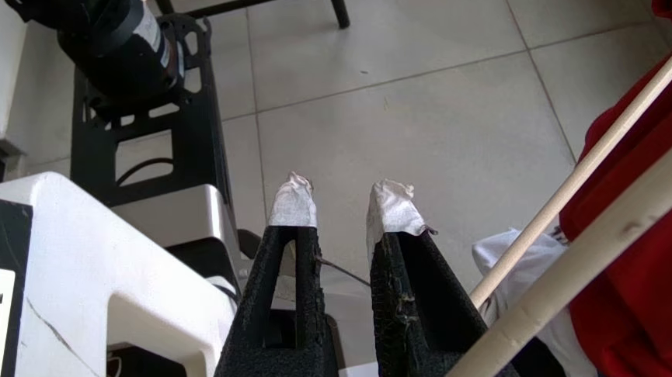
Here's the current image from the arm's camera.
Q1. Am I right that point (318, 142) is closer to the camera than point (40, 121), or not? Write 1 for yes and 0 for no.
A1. 1

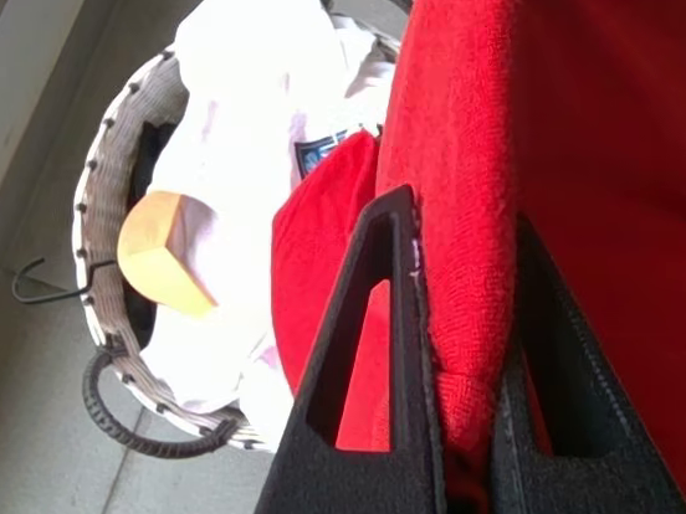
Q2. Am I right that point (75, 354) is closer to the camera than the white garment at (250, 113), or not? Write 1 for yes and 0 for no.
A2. 0

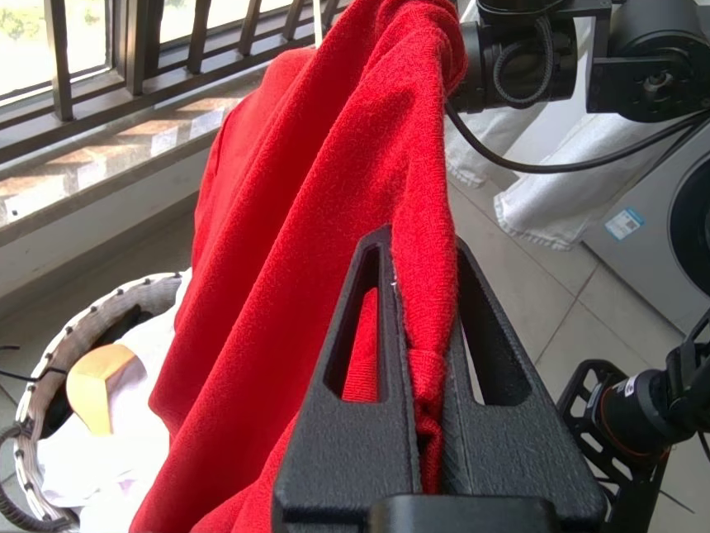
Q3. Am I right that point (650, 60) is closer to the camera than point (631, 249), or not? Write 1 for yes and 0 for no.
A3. 1

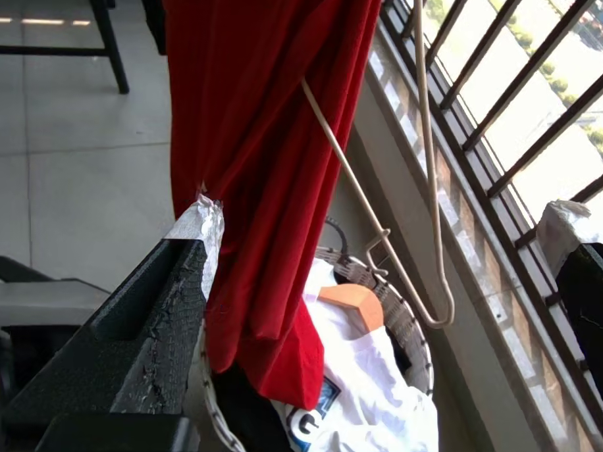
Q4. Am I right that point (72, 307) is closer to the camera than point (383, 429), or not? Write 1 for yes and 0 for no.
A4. 0

